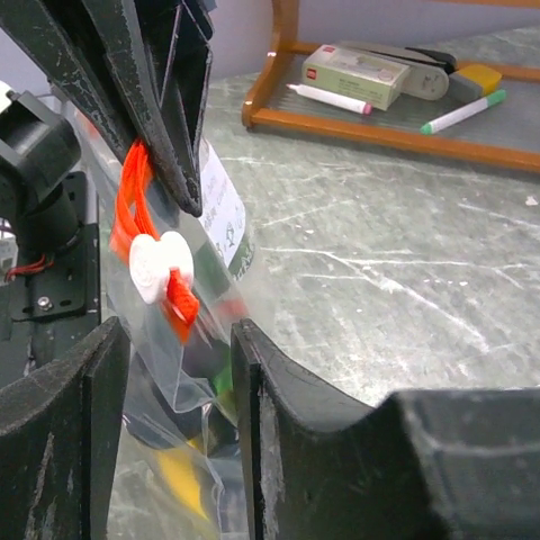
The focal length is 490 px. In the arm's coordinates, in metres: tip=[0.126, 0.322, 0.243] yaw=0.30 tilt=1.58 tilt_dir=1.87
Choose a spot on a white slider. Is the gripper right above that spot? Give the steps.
White slider: at (158, 258)
Spot straight below the gripper: (220, 523)
Error right in the image: about 0.000 m
Error up in the image: about -0.009 m, ignoring height (the point only appears above the landing spot because of the viewpoint)
Image right, in the arm's axes = (cos(yaw), sin(yaw)) = (cos(0.30), sin(0.30)) = (0.955, 0.296)
Image up, in the arm's axes = (-sin(yaw), cos(yaw)) = (-0.296, 0.955)
Move = error right * image right + error up * image up = 0.000 * (0.955, 0.296) + (-0.009) * (-0.296, 0.955) = (0.003, -0.009) m
New position = tip + move = (0.126, 0.322) + (0.003, -0.009) = (0.129, 0.313) m
Distance to move = sqrt(0.003^2 + (-0.009)^2) = 0.009 m
Lined up (within 0.02 m)? 0.009 < 0.02, so yes
